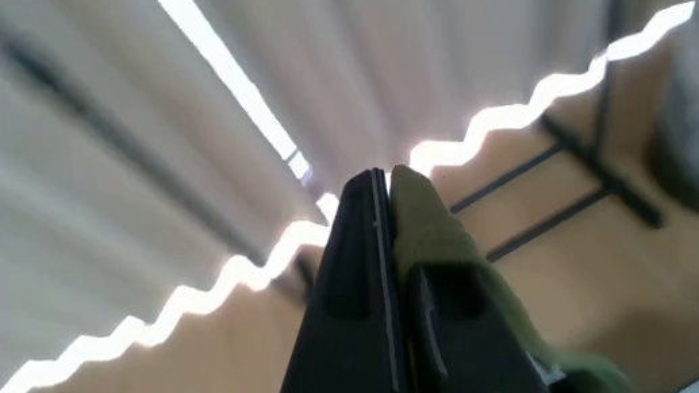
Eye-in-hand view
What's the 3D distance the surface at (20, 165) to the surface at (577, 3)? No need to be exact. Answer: Looks like 1220 millimeters.
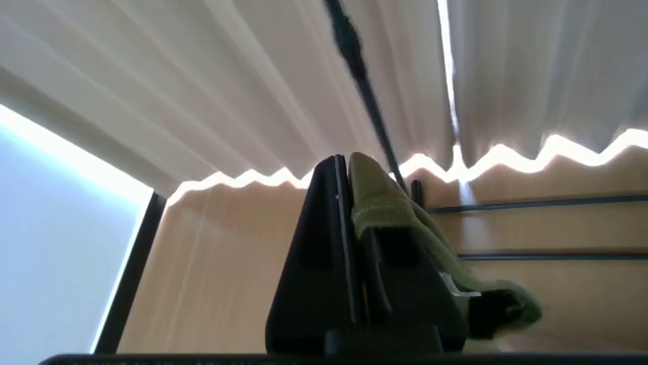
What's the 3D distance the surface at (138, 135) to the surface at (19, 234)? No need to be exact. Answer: Looks like 539 millimeters.
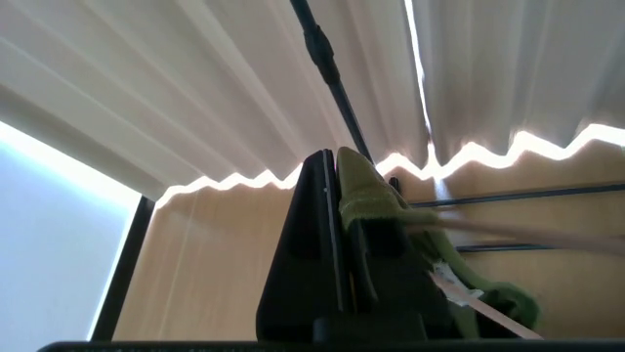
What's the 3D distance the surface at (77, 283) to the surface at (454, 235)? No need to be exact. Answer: Looks like 1546 millimeters.
